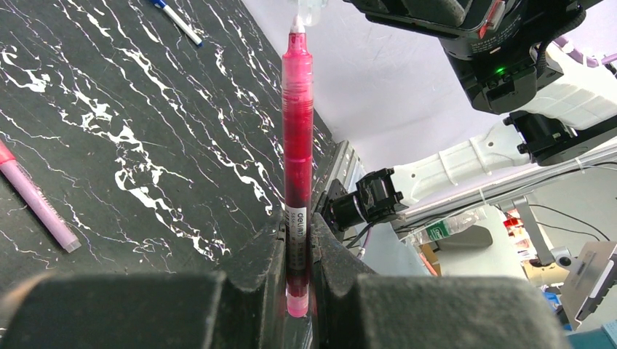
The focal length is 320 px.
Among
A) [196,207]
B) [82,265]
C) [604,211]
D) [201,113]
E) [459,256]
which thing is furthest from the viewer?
[459,256]

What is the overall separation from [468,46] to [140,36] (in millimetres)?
387

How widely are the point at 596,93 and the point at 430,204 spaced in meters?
0.584

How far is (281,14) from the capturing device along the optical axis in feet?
2.364

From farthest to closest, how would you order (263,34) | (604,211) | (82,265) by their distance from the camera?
(604,211) > (263,34) > (82,265)

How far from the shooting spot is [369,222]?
58.0 centimetres

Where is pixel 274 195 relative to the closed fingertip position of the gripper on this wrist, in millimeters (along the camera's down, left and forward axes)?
(12, 42, 354)

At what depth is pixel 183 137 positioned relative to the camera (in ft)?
1.296

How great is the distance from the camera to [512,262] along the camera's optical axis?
111.60 inches

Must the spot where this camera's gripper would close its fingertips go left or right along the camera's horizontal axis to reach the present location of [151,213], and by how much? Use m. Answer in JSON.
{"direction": "left", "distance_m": 0.152}

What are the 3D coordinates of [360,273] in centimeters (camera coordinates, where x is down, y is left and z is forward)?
(2.3, -1.4, 7.6)

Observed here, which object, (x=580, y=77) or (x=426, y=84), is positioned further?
(x=426, y=84)

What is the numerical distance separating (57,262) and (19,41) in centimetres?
20.5

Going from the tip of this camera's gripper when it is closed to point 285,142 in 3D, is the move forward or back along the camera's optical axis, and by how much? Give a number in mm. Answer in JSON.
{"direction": "back", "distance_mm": 47}

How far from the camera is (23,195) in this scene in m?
0.234

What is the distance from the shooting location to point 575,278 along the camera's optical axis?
0.811m

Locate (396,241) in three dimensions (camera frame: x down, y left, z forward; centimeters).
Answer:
(18.0, -26.5, 88.3)

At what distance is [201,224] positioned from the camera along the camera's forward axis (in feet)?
1.194

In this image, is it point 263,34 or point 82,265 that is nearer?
point 82,265

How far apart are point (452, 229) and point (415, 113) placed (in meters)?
0.384

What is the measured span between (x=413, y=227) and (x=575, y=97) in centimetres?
63.8

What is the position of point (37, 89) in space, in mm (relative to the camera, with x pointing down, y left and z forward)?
(-79, 237, 277)

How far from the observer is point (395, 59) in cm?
71.8

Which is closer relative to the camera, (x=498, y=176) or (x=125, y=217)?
(x=125, y=217)

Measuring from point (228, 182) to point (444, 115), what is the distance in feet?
1.884

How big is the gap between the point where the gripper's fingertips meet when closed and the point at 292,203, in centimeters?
4.0

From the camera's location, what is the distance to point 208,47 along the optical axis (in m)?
0.519
